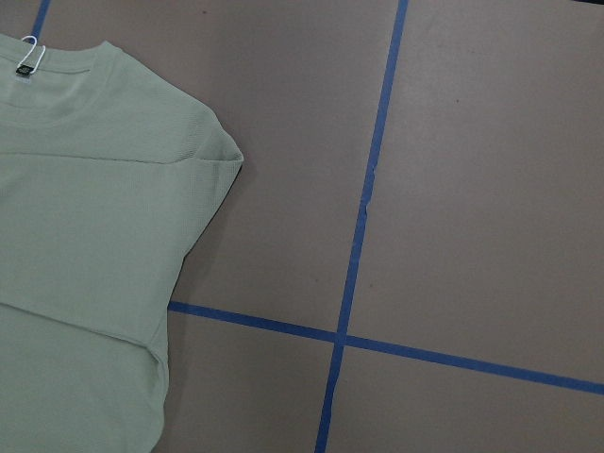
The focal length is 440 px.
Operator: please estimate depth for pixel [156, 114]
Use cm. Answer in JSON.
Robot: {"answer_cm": 47.1}
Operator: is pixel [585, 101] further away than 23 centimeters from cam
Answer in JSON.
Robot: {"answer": true}
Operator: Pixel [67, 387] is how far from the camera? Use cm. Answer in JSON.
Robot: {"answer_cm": 42.8}
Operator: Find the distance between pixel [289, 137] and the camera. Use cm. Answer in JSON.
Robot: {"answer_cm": 46.2}
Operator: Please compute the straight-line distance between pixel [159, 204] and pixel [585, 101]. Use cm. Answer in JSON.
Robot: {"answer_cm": 45.9}
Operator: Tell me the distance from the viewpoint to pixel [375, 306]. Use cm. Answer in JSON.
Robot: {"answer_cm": 43.1}
